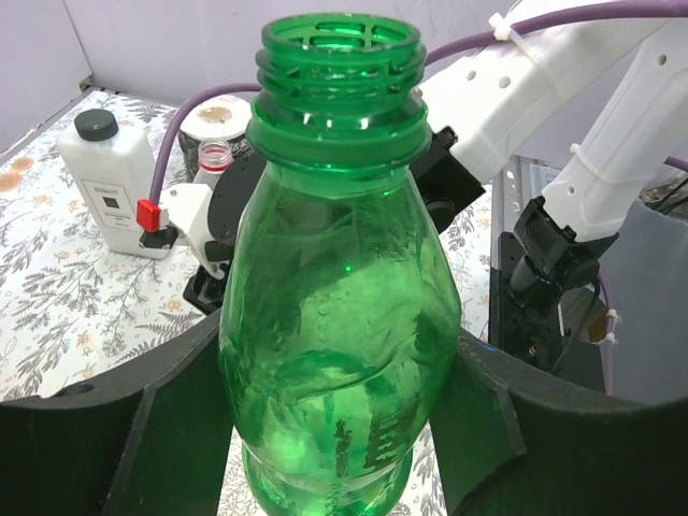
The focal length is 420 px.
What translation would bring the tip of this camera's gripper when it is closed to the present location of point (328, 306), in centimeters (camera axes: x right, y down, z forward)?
(0.0, -1.0, -7.6)

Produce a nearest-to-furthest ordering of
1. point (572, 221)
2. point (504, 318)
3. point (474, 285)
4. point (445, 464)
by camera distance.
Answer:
1. point (445, 464)
2. point (572, 221)
3. point (504, 318)
4. point (474, 285)

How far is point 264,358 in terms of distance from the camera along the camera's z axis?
0.080 meters

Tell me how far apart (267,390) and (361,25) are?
67 mm

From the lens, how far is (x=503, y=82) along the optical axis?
241 millimetres

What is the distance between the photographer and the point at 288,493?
118mm

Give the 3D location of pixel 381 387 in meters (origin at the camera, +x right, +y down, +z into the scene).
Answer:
(0.009, 0.025, 0.083)

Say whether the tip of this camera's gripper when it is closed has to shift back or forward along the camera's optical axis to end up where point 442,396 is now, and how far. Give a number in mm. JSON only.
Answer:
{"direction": "back", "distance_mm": 37}

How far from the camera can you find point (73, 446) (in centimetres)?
5.3

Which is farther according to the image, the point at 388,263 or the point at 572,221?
the point at 572,221

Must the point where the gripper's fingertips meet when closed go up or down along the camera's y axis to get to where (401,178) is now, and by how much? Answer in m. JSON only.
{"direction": "up", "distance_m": 0.032}

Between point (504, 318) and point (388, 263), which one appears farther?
point (504, 318)

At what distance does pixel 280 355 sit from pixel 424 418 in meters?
0.043

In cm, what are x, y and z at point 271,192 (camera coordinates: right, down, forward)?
(-1.1, -1.2, 7.2)

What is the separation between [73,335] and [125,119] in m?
0.410

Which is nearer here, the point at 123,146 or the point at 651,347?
the point at 123,146

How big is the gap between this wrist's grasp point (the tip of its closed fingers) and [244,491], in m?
0.294

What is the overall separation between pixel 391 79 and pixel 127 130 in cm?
42.0

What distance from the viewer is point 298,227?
0.070m

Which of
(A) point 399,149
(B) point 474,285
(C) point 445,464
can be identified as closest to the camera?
(A) point 399,149

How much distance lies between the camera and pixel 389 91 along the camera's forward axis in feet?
0.201

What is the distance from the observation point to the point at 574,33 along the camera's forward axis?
0.223m

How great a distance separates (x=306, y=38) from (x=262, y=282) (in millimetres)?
40

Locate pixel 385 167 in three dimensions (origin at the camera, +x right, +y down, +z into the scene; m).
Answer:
(0.008, -0.015, 0.067)

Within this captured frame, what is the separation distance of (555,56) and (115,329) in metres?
0.462

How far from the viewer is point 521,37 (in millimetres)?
235

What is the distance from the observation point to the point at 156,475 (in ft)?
0.250
